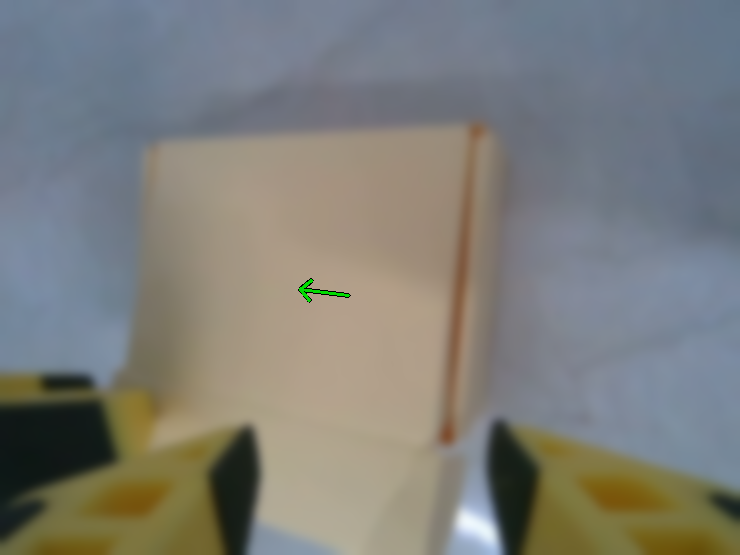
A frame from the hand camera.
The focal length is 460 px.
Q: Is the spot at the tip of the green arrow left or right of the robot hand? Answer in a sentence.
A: To grasp the spot at the tip of the green arrow, the jaws have to slide left.
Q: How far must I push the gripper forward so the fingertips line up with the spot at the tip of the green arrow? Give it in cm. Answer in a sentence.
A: The remaining forward travel before the fingers are even with the spot at the tip of the green arrow is 7.4 cm.
